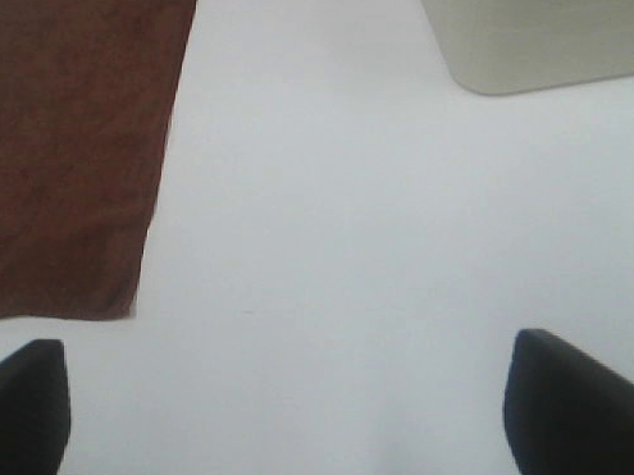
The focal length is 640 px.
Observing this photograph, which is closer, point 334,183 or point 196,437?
point 196,437

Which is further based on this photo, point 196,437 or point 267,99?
point 267,99

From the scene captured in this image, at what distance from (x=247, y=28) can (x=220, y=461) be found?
339mm

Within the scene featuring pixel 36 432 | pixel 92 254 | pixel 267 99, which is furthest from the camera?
pixel 267 99

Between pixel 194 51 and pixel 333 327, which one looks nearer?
pixel 333 327

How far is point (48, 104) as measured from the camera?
1.558 ft

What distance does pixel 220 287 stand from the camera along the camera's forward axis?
39.2 centimetres

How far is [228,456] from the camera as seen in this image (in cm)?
34.0

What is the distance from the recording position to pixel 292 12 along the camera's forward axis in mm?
527

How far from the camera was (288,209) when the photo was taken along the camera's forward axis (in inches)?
16.59

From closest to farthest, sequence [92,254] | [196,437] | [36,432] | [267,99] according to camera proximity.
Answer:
1. [36,432]
2. [196,437]
3. [92,254]
4. [267,99]

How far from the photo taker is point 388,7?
1.727ft

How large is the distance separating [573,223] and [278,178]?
18.9cm

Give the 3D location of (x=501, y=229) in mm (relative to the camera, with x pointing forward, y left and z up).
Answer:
(409, -115, 5)

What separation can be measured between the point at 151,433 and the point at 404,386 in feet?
0.46

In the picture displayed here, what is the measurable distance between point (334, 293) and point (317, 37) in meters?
0.23

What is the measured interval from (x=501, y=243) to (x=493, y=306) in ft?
0.14

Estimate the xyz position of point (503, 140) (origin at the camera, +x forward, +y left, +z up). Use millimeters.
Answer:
(449, -129, 67)

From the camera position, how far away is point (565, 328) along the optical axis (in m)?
0.37

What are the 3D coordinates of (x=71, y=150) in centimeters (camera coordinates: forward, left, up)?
(45.2, 17.7, 6.3)

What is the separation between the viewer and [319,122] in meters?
0.46

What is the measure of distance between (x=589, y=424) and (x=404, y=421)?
26.2cm

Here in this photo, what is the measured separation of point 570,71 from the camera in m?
0.46
